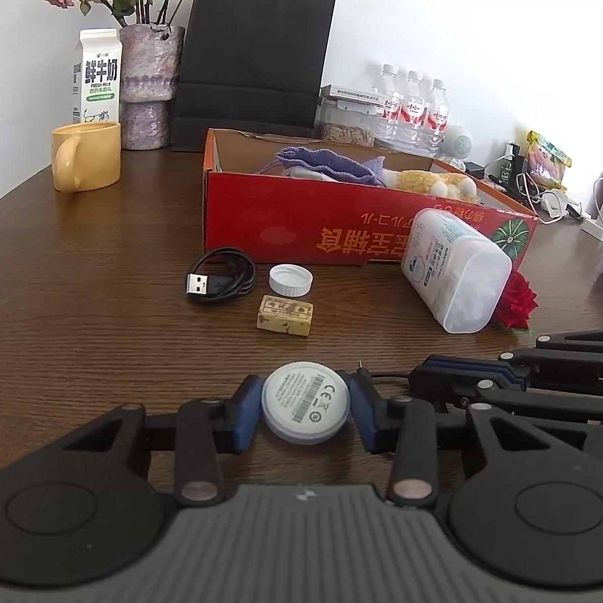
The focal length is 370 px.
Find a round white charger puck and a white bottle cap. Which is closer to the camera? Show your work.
Round white charger puck: at (306, 401), depth ≈ 14.8 cm
White bottle cap: at (291, 280), depth ≈ 25.1 cm
Comparison: 14.8 < 25.1
Closer: round white charger puck
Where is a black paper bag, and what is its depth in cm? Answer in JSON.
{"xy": [251, 67], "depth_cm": 54.6}
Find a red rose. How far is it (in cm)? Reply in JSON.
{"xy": [516, 301], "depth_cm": 24.9}
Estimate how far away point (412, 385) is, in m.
0.181
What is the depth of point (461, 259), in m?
0.220
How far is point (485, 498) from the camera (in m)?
0.052
